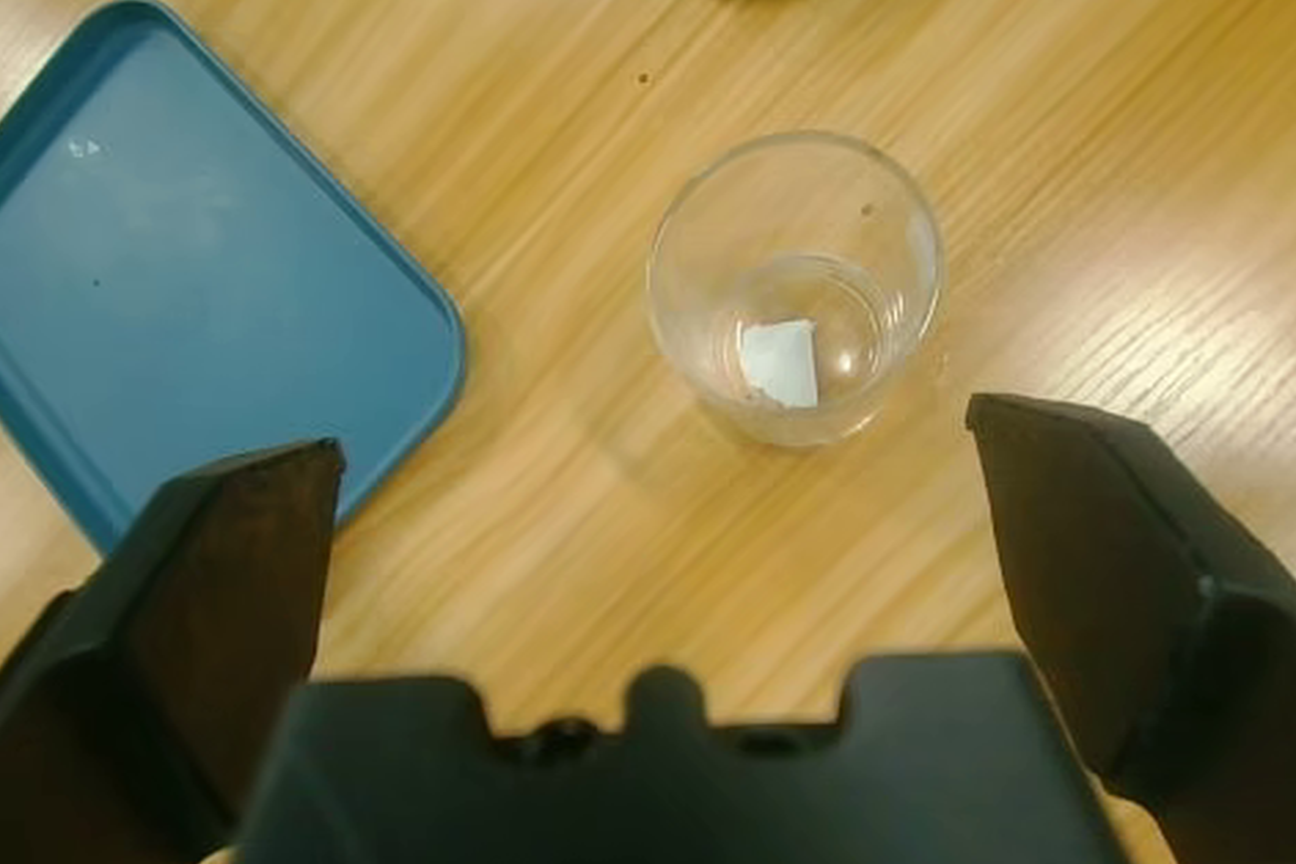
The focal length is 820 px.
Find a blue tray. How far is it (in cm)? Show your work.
Location: (155, 284)
Edge pixels: (26, 453), (321, 165)
Span in pixels = sqrt((321 - 26)^2 + (453 - 165)^2) = 412 px
Physical span: about 17.3 cm
Distance = focal length * physical span / span in pixels = 820 * 17.3 / 412 = 34.4 cm
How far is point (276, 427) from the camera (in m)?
0.32
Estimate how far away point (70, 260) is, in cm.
34.6
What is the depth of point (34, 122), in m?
0.35
